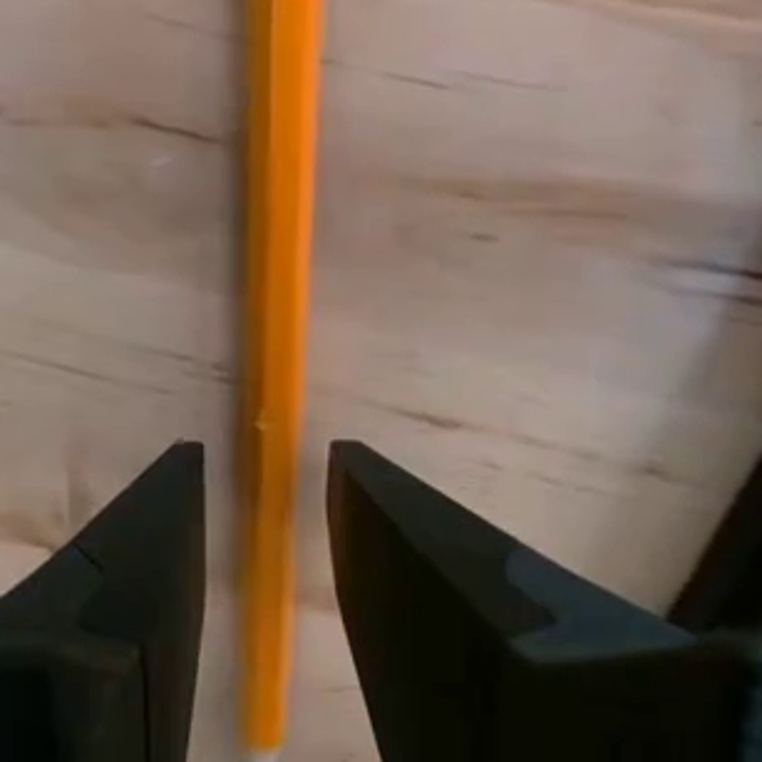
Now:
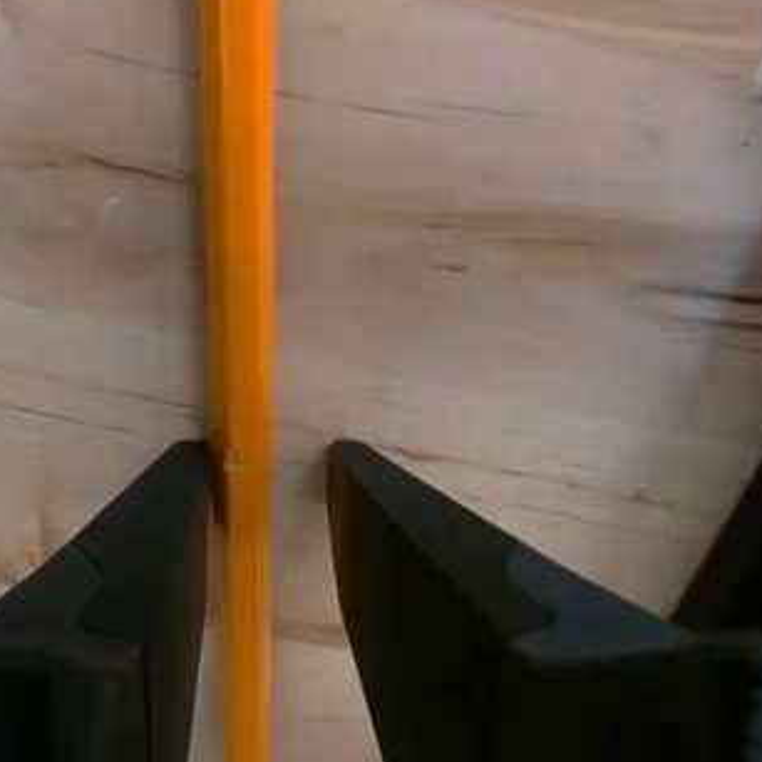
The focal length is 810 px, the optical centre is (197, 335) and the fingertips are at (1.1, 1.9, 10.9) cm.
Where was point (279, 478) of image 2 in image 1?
[306, 444]
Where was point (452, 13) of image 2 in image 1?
out of view
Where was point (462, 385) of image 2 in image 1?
[487, 354]
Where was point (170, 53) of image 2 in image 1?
[219, 19]
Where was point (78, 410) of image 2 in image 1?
[113, 369]
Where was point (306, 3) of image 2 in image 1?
out of view
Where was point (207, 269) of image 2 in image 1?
[247, 236]
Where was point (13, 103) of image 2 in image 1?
[67, 64]
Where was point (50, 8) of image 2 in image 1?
out of view
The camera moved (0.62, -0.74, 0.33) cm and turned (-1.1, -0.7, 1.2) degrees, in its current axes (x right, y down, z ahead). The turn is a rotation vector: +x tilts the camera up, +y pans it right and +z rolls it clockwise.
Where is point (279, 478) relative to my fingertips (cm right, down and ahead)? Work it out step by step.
In image 1: (306, 444)
Lens distortion: small
Without the rotation = (306, 444) rotated by (1.1, 0.7, -1.2) degrees = (318, 426)
Shift in y = 426 − 478 = -52 px
Pixels from centre = 426 − 335 = 91 px
Depth = (focal length × move down − pixels from centre × move ahead) ÷ shift = (810 × (-0.74) − 91 × 0.33) ÷ (-52) = (-599.4 − 30.03) ÷ (-52) = -629.43 ÷ (-52) = 12.1 cm
Right of the camera = (x − centre x) × depth ÷ focal length = (279 − 197) × 12.1 ÷ 810 = 1.2 cm
Down from the camera = (y − centre y) × depth ÷ focal length = (478 − 335) × 12.1 ÷ 810 = 2.1 cm
From the fingertips = (right, down, depth) − fingertips = (1.2, 2.1, 12.1) − (1.1, 1.9, 10.9) = (0.1, 0.2, 1.2) cm
Between the fingers? maybe
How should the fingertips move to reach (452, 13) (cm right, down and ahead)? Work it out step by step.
In image 1: out of view, so can't triangulate
Estimated depth ≈ 9.2 cm
Right of the camera = (x − centre x) × depth ÷ focal length = (452 − 197) × 9.2 ÷ 810 = 2.9 cm
Down from the camera = (y − centre y) × depth ÷ focal length = (13 − 335) × 9.2 ÷ 810 = -3.7 cm
From the fingertips = (right, down, depth) − fingertips = (2.9, -3.7, 9.2) − (1.1, 1.9, 10.9) = (1.8, -5.6, -1.7) cm
Between the fingers? no
